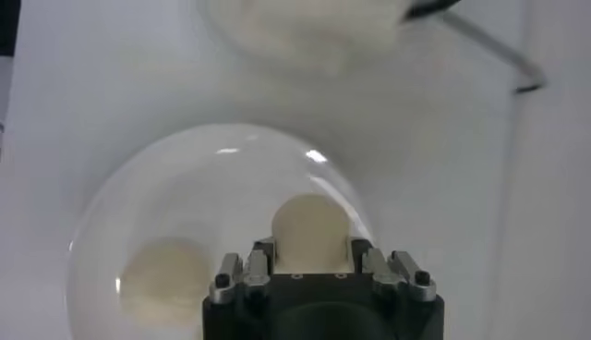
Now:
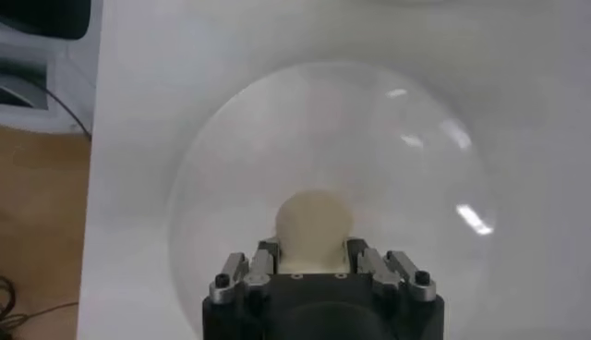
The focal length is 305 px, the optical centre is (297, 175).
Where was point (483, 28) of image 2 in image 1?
[367, 98]
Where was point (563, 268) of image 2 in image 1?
hidden
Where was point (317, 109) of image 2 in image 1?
[213, 166]
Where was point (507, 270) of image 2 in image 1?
hidden
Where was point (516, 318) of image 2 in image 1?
out of view
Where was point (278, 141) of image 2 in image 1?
[178, 193]
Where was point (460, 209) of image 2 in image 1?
hidden
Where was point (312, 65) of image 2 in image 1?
[209, 128]
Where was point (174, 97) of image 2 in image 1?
[82, 151]
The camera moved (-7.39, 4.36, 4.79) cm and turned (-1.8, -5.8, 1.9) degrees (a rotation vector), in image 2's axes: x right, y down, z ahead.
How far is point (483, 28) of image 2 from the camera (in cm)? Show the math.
In image 1: (367, 98)
Lens distortion: small
Corrected for the turn = (367, 98) rotated by (1.8, 5.8, -1.9) degrees = (398, 82)
Disparity in x = 398 - 483 = -85 px
Pixels from centre = 398 - 297 = 101 px
Depth = (focal length * move right - pixels from centre * move ahead) / disparity = (305 * (-7.39) - 101 * 4.79) / (-85) = (-2253.95 - 483.79) / (-85) = -2737.74 / (-85) = 32.2 cm
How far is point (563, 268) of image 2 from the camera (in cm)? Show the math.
In image 1: hidden, so can't triangulate
Depth by eye: about 34.6 cm
